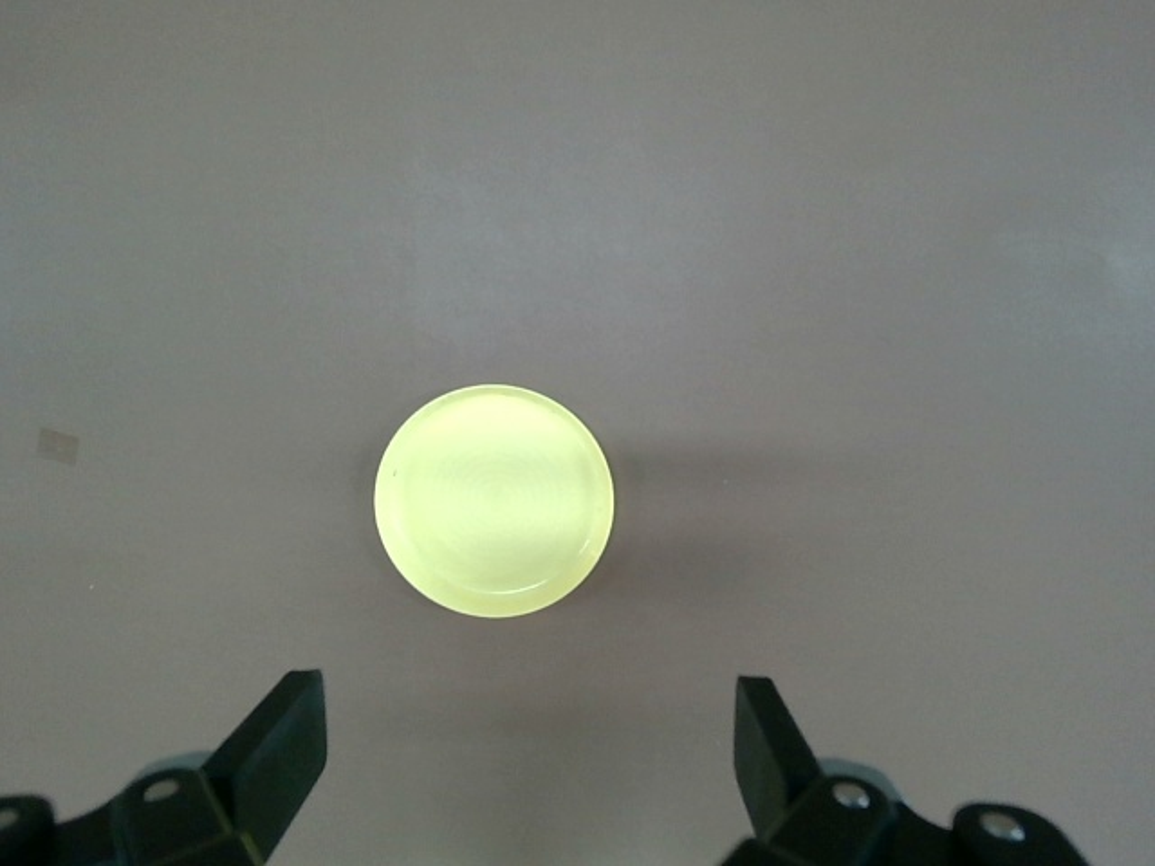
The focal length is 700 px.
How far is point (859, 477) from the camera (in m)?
0.564
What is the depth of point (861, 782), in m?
0.106
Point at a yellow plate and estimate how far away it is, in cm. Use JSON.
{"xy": [495, 486], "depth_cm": 55.5}
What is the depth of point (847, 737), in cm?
59.5
